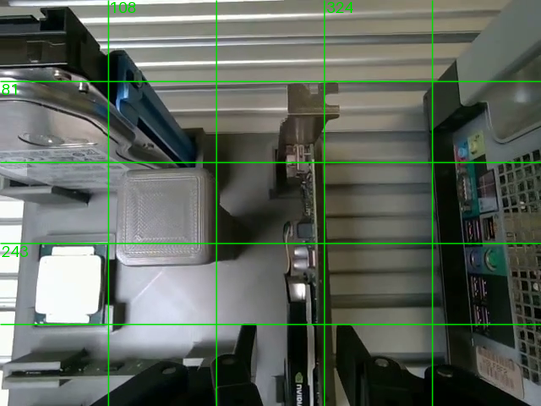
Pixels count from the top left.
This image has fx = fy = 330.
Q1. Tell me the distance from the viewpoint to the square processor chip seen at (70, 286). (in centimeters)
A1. 21.7

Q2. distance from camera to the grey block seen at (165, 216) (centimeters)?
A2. 9.5

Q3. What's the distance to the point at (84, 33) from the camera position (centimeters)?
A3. 10.1

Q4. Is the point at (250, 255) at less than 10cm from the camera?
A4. No.

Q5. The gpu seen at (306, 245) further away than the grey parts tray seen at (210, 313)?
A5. No.

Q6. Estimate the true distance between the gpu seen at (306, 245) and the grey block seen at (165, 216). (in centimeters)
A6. 8.3

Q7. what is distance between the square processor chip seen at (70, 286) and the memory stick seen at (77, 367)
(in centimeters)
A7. 5.1

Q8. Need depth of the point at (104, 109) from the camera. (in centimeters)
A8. 11.4

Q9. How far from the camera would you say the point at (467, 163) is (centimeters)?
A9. 21.2

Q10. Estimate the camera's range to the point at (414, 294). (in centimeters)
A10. 23.2

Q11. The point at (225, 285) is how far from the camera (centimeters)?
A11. 23.1

